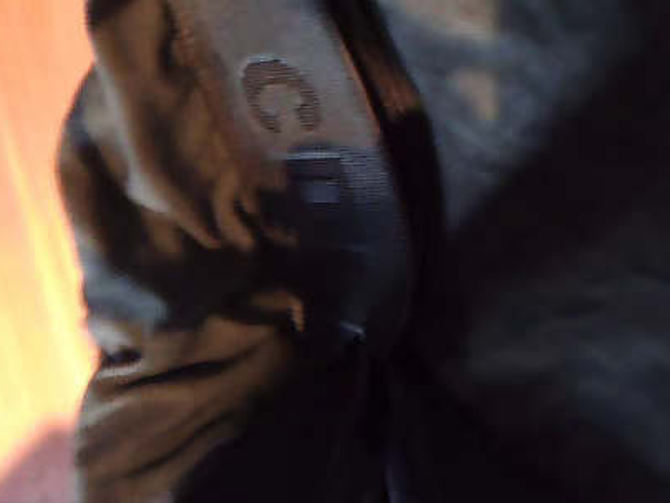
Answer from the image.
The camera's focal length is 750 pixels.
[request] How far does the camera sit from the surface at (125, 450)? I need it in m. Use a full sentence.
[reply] From the lens, the surface at (125, 450) is about 0.154 metres away.
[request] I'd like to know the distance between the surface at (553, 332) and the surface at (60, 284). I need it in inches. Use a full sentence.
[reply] The Euclidean distance from the surface at (553, 332) to the surface at (60, 284) measures 4.6 inches.
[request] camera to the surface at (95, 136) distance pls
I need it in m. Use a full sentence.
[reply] The distance between the lens and the surface at (95, 136) is 0.141 metres.
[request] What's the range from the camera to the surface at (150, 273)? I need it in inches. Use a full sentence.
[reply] The range from the camera to the surface at (150, 273) is 5.6 inches.
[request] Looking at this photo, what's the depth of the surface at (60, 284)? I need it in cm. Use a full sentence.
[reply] The distance from the camera to the surface at (60, 284) is 18.1 centimetres.
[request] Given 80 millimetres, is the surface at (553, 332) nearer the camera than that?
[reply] No
